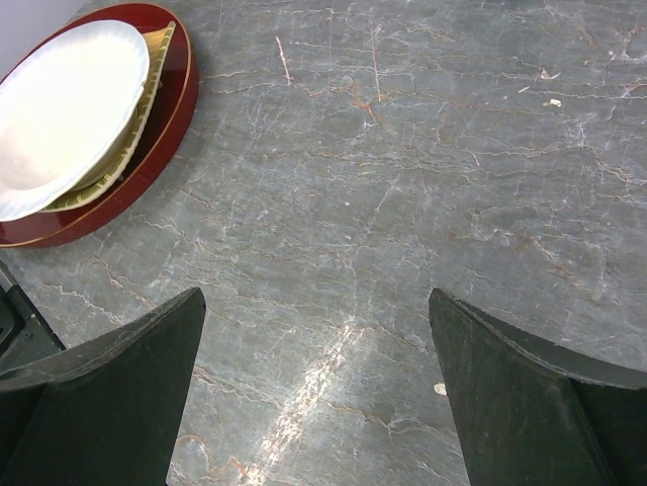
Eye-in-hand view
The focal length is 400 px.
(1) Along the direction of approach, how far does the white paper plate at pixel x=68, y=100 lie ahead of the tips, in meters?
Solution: Around 0.274 m forward.
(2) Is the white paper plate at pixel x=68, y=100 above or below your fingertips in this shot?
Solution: The white paper plate at pixel x=68, y=100 appears above the fingertips in the shot.
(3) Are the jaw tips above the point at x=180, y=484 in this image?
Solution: Yes.
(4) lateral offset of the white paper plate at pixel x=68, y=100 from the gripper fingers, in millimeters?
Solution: Close to 243 mm to the left.
